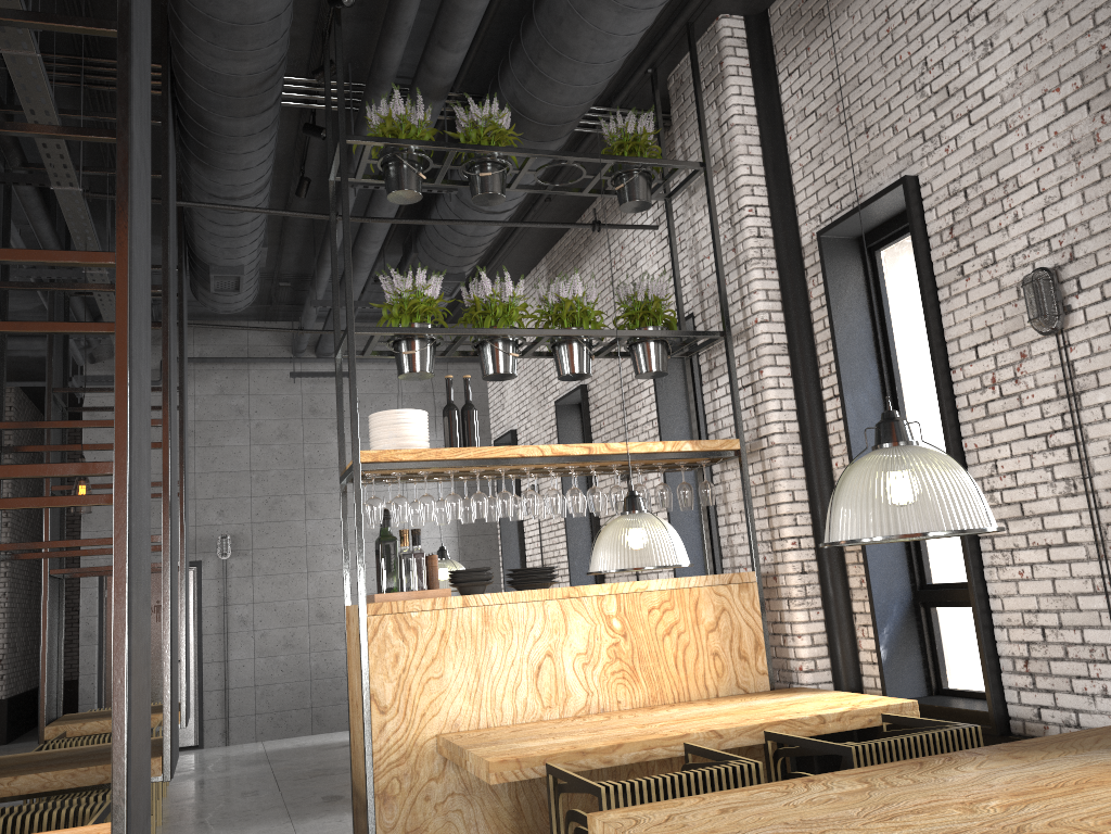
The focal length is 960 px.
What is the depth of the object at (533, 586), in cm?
548.5
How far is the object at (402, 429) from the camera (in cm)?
544.3
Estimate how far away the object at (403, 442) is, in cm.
542.8
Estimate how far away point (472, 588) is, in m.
5.35
